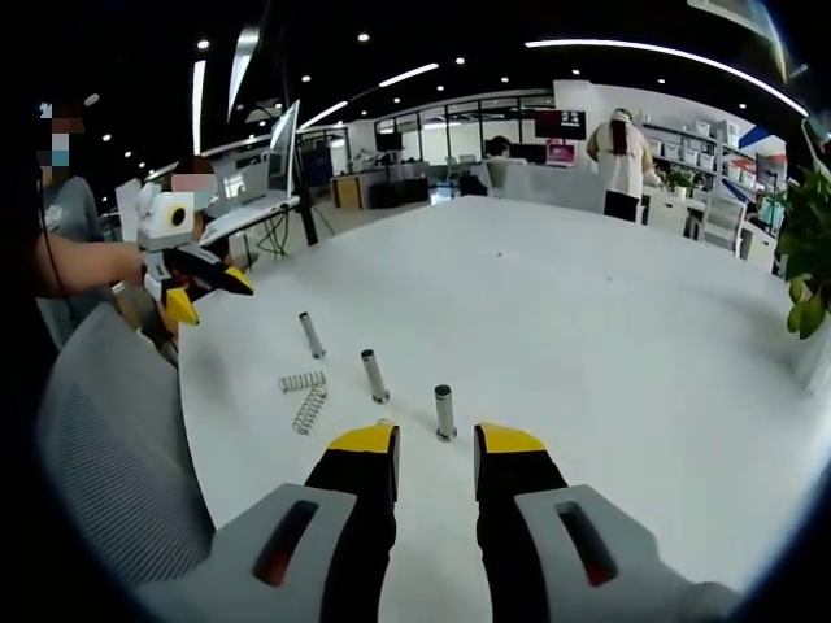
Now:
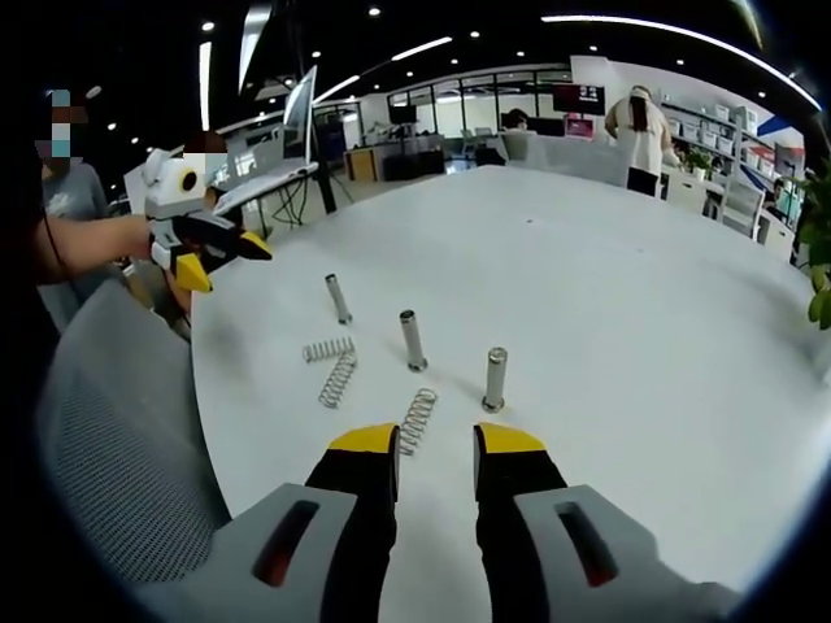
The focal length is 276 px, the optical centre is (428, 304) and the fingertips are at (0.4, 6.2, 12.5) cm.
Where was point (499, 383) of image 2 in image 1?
[449, 416]
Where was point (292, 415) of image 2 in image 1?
[269, 440]
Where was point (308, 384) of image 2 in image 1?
[283, 412]
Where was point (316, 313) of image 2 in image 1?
[292, 346]
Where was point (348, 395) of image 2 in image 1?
[319, 423]
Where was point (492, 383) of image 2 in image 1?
[442, 416]
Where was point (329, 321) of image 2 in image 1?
[303, 354]
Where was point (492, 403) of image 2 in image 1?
[446, 433]
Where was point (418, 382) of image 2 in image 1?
[381, 412]
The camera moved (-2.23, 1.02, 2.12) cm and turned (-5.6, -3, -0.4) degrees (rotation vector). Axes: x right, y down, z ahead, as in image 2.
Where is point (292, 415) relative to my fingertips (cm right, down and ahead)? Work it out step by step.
In image 1: (269, 440)
Lens distortion: too large to triangulate
Depth by eye ≈ 19.7 cm
Right of the camera ≈ -11.4 cm
Down from the camera ≈ 9.4 cm
Offset = (right, down, depth) − fingertips = (-11.4, 9.4, 19.7) − (0.4, 6.2, 12.5) = (-11.8, 3.2, 7.2) cm
If I closed now, would that point be between the fingertips? no
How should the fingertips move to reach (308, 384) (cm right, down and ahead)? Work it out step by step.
In image 1: (283, 412)
Lens distortion: too large to triangulate
Depth by eye ≈ 22.4 cm
Right of the camera ≈ -10.8 cm
Down from the camera ≈ 7.3 cm
Offset = (right, down, depth) − fingertips = (-10.8, 7.3, 22.4) − (0.4, 6.2, 12.5) = (-11.2, 1.1, 9.9) cm
If I closed now, would that point be between the fingertips? no
